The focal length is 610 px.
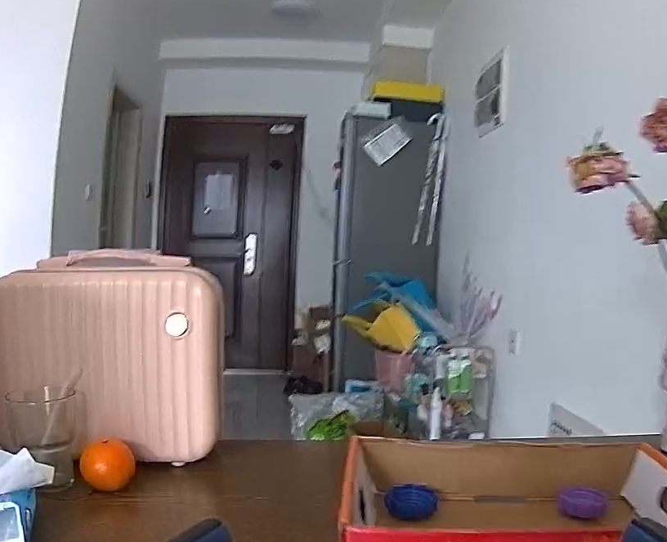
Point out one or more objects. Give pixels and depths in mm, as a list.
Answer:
- orange (108, 463): 611 mm

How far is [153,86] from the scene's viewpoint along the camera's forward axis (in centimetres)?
460.6

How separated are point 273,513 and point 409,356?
2131mm

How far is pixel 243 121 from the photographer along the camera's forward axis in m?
5.007

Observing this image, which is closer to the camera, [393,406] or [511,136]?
[511,136]

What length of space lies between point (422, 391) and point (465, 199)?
3.245ft

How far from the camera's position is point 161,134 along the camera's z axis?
495.6 cm

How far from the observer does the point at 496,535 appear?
0.397m

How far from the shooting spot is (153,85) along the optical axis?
460.7cm

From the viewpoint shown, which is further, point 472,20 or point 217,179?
point 217,179

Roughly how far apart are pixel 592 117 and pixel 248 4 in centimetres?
302.7

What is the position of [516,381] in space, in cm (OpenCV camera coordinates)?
(65.8, 39.3, 211.1)

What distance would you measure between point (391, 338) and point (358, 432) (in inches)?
20.12

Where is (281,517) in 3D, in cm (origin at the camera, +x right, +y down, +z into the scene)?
(-5.7, 24.3, 57.8)

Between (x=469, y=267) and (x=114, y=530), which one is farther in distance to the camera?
(x=469, y=267)

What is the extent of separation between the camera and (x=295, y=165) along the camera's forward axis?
199.11 inches

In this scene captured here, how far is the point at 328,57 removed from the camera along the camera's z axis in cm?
473.4

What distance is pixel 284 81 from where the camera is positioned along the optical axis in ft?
16.418
